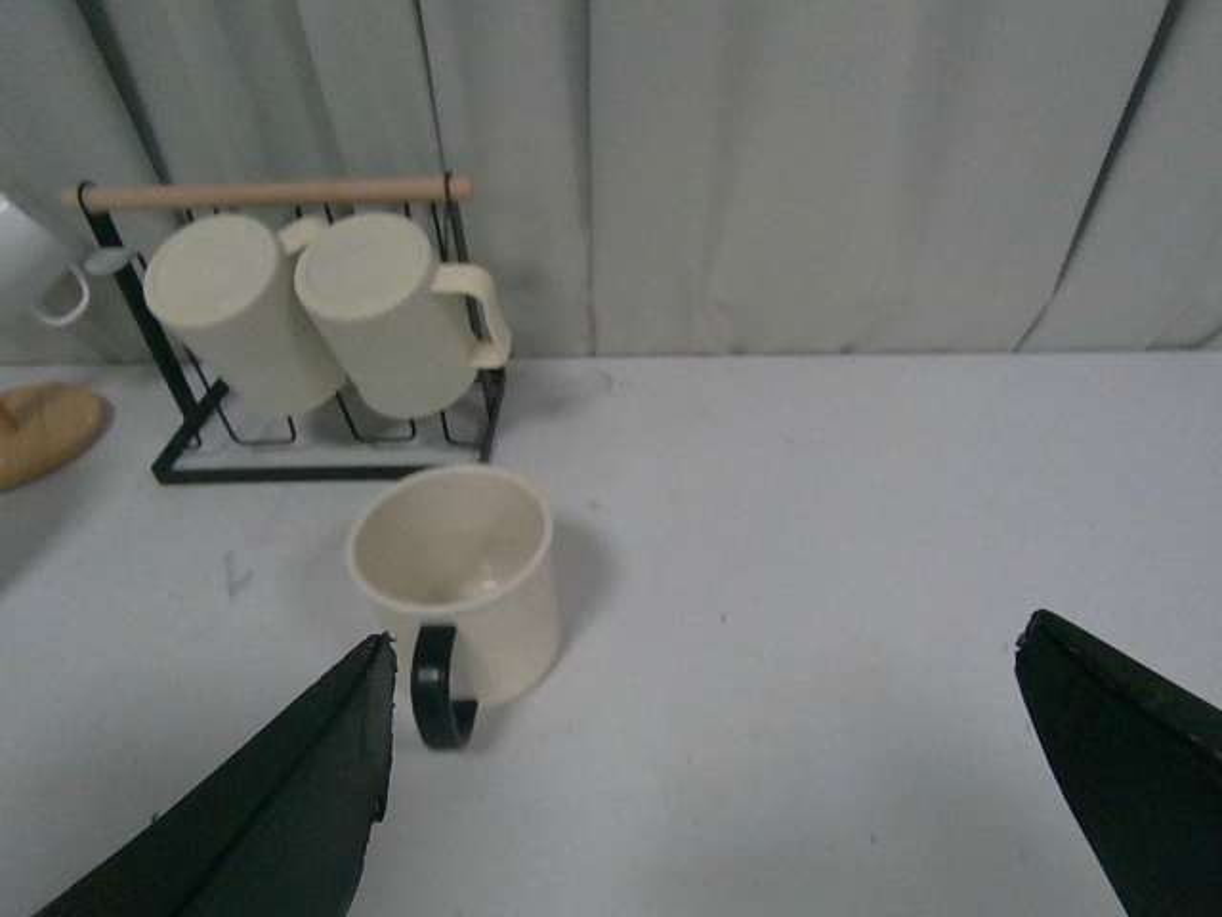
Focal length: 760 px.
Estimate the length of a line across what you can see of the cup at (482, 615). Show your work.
True size: about 12.1 cm
Endpoints: (419, 471), (517, 696)
Size in pixels = sqrt((517 - 419)^2 + (696 - 471)^2) = 245 px
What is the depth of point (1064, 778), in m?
0.090
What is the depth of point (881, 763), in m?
0.347
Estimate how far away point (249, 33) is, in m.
0.437
